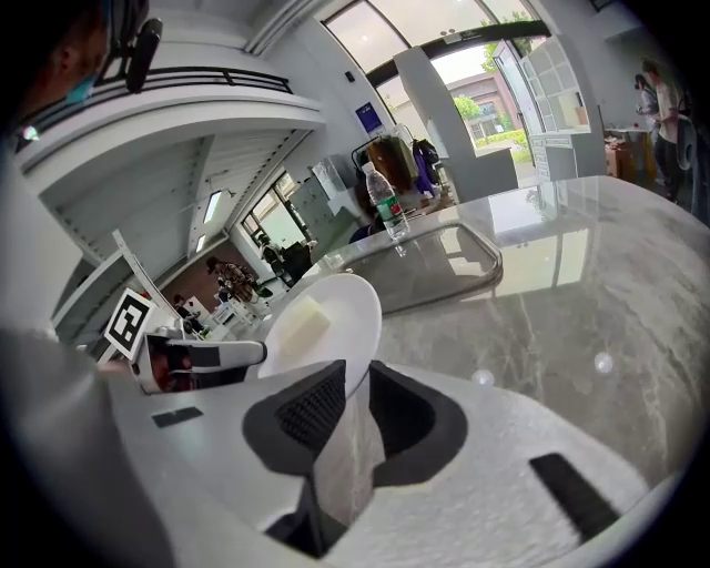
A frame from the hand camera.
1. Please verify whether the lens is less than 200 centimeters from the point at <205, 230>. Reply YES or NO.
NO.
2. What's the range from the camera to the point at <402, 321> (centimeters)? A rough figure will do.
About 24 centimeters.
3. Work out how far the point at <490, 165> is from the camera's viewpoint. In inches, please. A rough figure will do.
About 43 inches.
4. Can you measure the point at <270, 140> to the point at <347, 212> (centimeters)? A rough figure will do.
About 213 centimeters.
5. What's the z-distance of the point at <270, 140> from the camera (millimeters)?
About 2436 millimeters.
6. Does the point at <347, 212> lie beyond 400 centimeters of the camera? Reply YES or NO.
NO.
